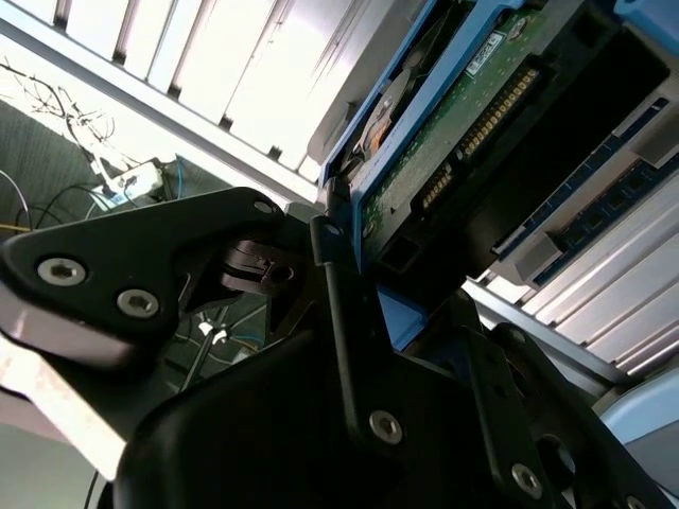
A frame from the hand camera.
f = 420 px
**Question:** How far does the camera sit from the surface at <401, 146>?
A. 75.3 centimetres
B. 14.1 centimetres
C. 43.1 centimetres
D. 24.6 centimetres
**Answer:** B

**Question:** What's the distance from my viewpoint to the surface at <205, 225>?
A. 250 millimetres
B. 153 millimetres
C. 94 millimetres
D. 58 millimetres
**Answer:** C

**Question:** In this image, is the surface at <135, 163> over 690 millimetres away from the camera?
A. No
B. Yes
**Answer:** B

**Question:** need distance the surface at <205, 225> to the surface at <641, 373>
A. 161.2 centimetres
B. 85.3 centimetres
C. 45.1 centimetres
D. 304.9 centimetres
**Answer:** C

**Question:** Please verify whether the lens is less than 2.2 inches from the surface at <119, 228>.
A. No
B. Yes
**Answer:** A

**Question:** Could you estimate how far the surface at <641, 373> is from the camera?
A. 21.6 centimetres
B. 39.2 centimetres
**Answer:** B

